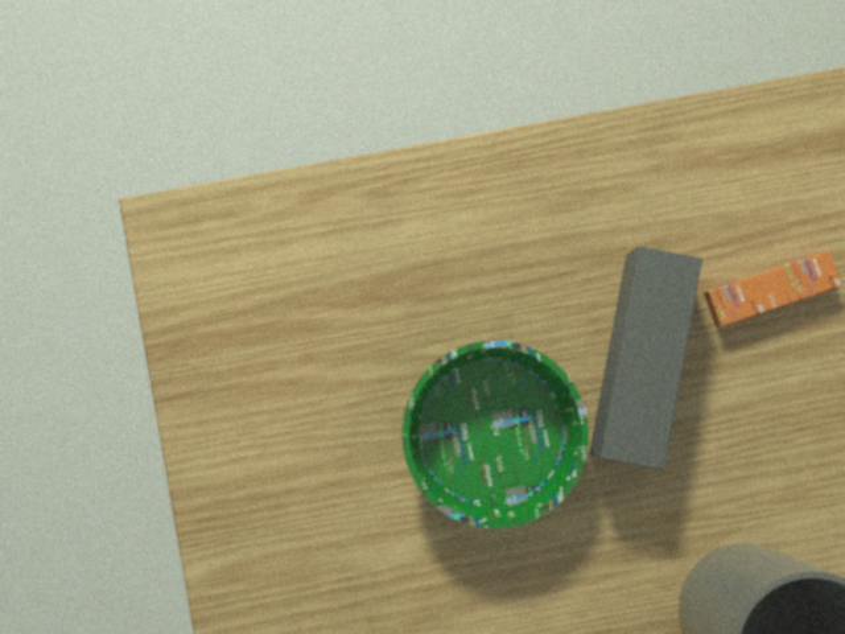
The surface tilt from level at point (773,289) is 0 deg.
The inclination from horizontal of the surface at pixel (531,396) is 0 deg.
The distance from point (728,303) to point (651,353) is 0.076 m.
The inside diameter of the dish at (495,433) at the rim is 0.111 m.
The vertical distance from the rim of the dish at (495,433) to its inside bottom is 0.037 m.
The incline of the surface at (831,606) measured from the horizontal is 89 deg.
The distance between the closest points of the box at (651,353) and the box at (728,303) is 0.015 m.
